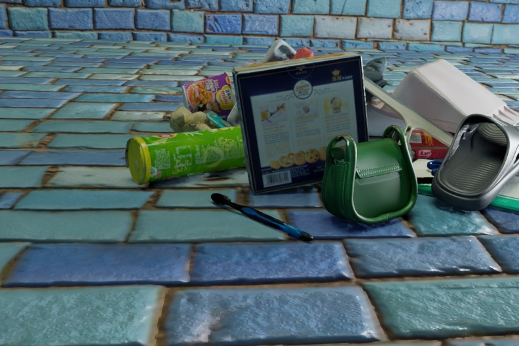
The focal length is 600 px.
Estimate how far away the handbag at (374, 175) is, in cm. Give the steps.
Edge pixels: (389, 126), (389, 220)
Real size across the view ≈ 12.5 cm
Size in the image = 220 - 126 = 94 px
Depth = focal length · real size / size in the image = 600 · 12.5 / 94 = 79.8 cm
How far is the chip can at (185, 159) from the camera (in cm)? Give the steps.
Edge pixels: (125, 161), (244, 150)
Real size across the view ≈ 18.6 cm
Size in the image = √((244 - 125)² + (161 - 150)²) = 120 px
Depth = focal length · real size / size in the image = 600 · 18.6 / 120 = 93.0 cm
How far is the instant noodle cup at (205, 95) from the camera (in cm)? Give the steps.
Edge pixels: (183, 95), (234, 95)
Real size across the view ≈ 10.8 cm
Size in the image = 234 - 183 = 51 px
Depth = focal length · real size / size in the image = 600 · 10.8 / 51 = 127.1 cm
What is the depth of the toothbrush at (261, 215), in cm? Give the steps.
Edge pixels: (210, 195), (313, 239)
Real size across the view ≈ 14.3 cm
Size in the image = √((313 - 210)² + (239 - 195)²) = 112 px
Depth = focal length · real size / size in the image = 600 · 14.3 / 112 = 76.6 cm
